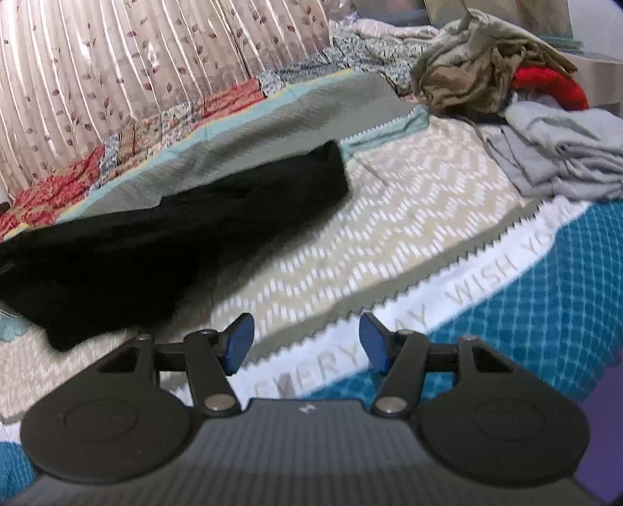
Q: So how far away from us is the surface at (167, 82) in this picture?
A: 102.5 cm
Q: So how far away from us is the surface at (517, 200) in this picture?
A: 21.4 cm
Q: So how far away from us is the surface at (381, 64) in this picture?
A: 68.1 cm
Q: So how far away from us is the surface at (171, 96) in this picture?
A: 107.0 cm
Q: So how far away from us is the surface at (159, 128) in this picture?
A: 89.5 cm
